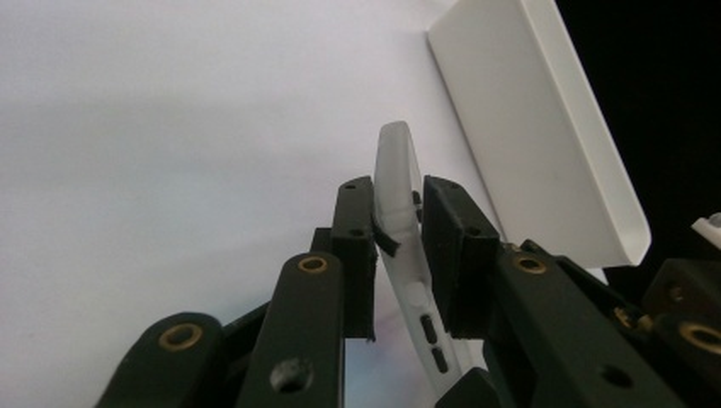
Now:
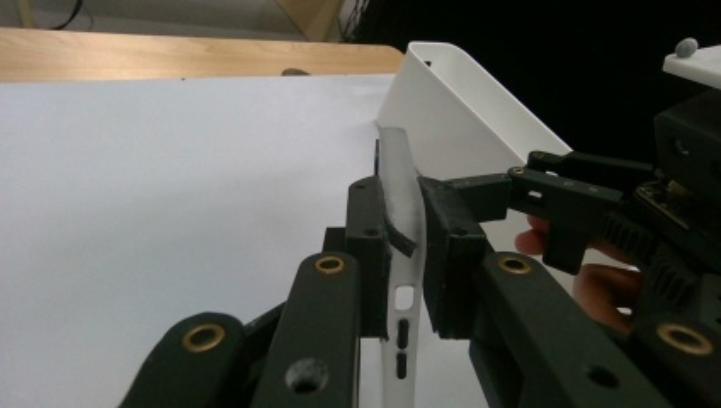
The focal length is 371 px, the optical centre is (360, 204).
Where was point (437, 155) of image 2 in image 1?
[486, 98]
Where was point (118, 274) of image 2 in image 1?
[136, 132]
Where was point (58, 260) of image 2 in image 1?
[62, 93]
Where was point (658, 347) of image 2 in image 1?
on the gripper
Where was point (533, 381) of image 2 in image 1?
on the gripper
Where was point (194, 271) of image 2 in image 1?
[224, 152]
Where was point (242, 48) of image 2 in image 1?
out of view
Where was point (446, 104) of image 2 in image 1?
[522, 46]
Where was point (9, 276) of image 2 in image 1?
out of view
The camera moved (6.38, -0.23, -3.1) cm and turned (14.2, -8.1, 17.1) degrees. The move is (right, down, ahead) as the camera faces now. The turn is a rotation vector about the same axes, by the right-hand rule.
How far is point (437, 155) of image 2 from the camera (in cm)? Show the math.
Same point in image 1: (486, 98)
Lens distortion: small
With the camera's turn undone = (486, 98) rotated by (-14.2, 8.1, -17.1) degrees = (515, 149)
Parallax in x = 515 - 437 = 78 px
Pixels from centre = 515 - 360 = 155 px
Depth = (focal length * move right - pixels from centre * move ahead) / parallax = (371 * 6.38 - 155 * (-3.1)) / 78 = (2366.98 - (-480.5)) / 78 = 2847.48 / 78 = 36.5 cm
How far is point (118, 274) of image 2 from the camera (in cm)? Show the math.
Same point in image 1: (136, 132)
Lens distortion: small
With the camera's turn undone = (136, 132) rotated by (-14.2, 8.1, -17.1) degrees = (204, 282)
Parallax in x = 204 - 118 = 86 px
Pixels from centre = 204 - 360 = -156 px
Depth = (focal length * move right - pixels from centre * move ahead) / parallax = (371 * 6.38 - (-156) * (-3.1)) / 86 = (2366.98 - 483.6) / 86 = 1883.38 / 86 = 21.9 cm
